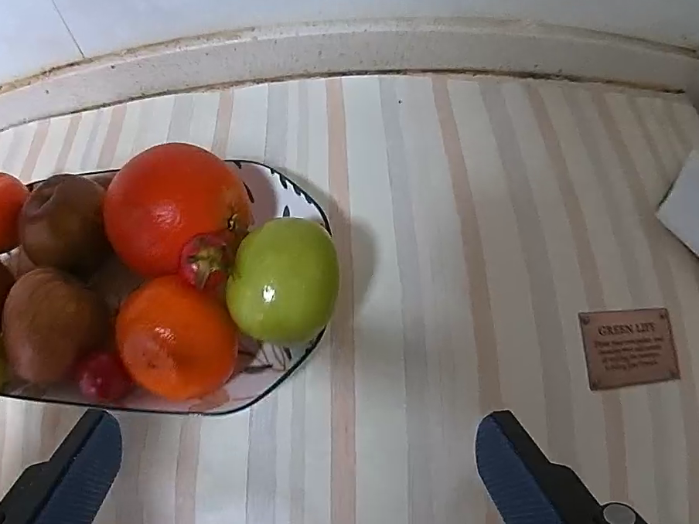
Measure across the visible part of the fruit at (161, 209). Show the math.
Actual size ~ 7.6 cm
Endpoints: (108, 238), (236, 171)
Size in pixels = sqrt((236 - 108)**2 + (238 - 171)**2) = 144 px
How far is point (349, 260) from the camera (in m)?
0.290
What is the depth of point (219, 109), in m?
0.355
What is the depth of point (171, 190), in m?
0.228
